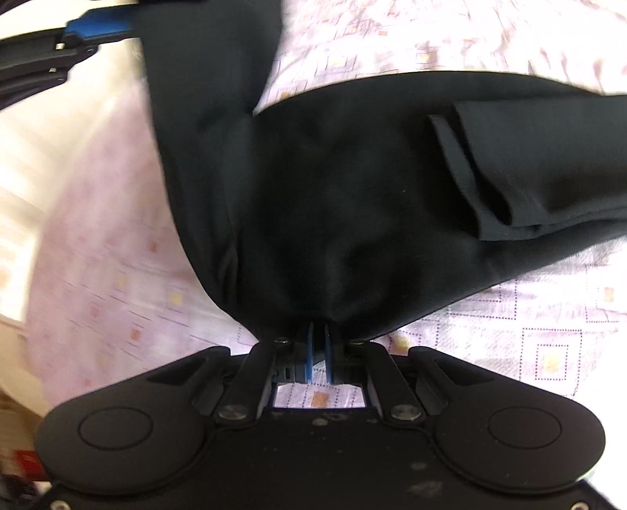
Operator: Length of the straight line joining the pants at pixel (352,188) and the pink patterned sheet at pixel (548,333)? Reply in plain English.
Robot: Straight line: 148 mm.
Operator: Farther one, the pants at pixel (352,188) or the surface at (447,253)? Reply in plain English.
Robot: That's the pants at pixel (352,188).
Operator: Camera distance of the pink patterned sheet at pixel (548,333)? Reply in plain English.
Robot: Close to 118 mm.
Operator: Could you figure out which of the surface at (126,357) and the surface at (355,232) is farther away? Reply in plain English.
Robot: Farther: the surface at (126,357)
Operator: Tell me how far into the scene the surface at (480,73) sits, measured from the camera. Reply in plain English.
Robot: The surface at (480,73) sits about 184 mm away.
